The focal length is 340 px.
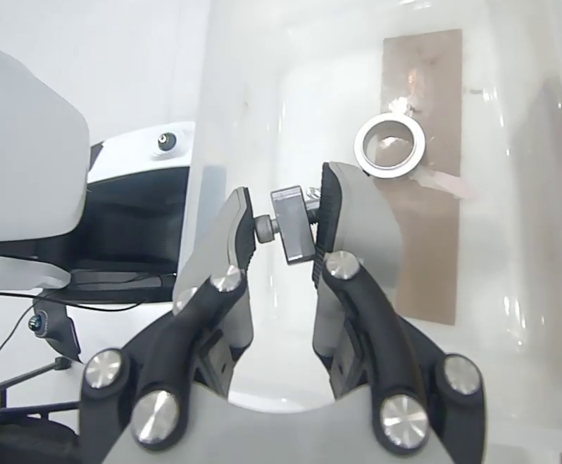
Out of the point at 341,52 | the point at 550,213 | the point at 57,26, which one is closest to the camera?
the point at 550,213

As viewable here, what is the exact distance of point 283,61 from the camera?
29.3 cm

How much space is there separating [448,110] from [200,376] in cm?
24.5

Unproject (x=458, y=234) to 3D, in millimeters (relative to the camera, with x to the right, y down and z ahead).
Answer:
(121, 1, 226)

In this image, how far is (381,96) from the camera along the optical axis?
0.257m

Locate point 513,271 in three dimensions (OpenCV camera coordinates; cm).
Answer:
(14.7, 2.4, 21.1)

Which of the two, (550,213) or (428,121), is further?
(428,121)

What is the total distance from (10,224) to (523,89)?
41.2 cm

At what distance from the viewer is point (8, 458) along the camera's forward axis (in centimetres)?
65.7

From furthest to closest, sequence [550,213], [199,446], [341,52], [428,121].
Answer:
1. [341,52]
2. [428,121]
3. [550,213]
4. [199,446]

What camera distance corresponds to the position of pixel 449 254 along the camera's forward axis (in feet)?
0.744

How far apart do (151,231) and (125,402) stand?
2.565ft

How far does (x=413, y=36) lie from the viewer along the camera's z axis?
9.90 inches

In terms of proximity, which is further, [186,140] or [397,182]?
[186,140]

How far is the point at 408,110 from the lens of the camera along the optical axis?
24.8cm

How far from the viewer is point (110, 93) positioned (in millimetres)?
1429

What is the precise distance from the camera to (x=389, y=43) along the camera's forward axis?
25.9 cm

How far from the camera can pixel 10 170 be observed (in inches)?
10.54

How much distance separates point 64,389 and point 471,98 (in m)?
1.533

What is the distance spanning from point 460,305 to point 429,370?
0.168 metres

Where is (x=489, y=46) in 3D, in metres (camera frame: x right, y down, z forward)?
(0.156, -0.136, 0.229)

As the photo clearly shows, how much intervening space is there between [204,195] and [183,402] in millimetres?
155

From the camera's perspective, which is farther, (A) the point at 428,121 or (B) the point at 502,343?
(A) the point at 428,121
